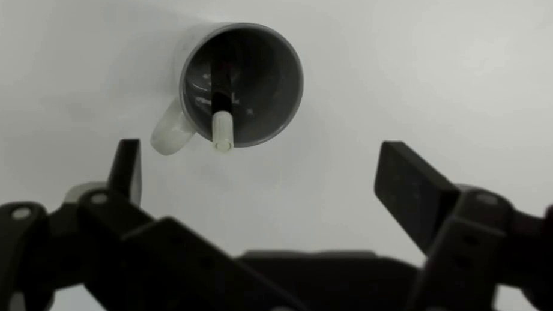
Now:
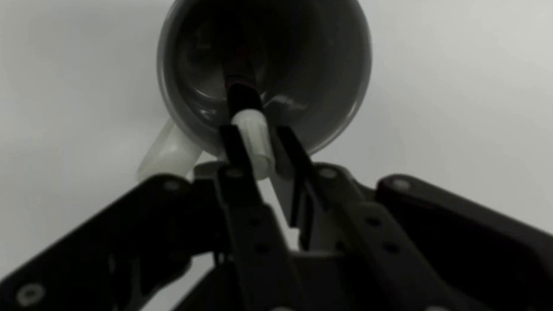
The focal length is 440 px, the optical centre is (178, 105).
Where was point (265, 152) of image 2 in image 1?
[229, 140]
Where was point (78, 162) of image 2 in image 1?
[90, 112]
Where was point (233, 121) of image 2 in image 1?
[213, 117]
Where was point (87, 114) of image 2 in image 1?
[104, 79]
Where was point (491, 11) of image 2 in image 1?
[395, 68]
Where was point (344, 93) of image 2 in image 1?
[277, 114]
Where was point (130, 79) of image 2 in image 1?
[140, 61]
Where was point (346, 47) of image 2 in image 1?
[285, 87]
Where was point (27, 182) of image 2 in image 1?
[50, 118]
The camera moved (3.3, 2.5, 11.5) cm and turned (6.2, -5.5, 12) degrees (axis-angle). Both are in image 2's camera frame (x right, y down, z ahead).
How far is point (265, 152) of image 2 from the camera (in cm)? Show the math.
Same point in image 1: (229, 140)
Lens distortion: small
Corrected for the turn = (229, 140) rotated by (-6.2, 5.5, -12) degrees = (285, 173)
Shift in y = 173 - 152 = 21 px
Pixels from centre = 173 - 105 = 68 px
Depth = (focal length * move down - pixels from centre * move ahead) / shift = (440 * 2.5 - 68 * 11.5) / 21 = (1100 - 782) / 21 = 318 / 21 = 15.1 cm
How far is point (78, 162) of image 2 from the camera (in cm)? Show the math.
Same point in image 1: (90, 112)
Lens distortion: small
Corrected for the turn = (90, 112) rotated by (-6.2, 5.5, -12) degrees = (141, 173)
Shift in x = 141 - 78 = 63 px
Pixels from centre = 141 - 178 = -37 px
Depth = (focal length * move right - pixels from centre * move ahead) / shift = (440 * 3.3 - (-37) * 11.5) / 63 = (1452 - (-425.5)) / 63 = 1877.5 / 63 = 29.8 cm
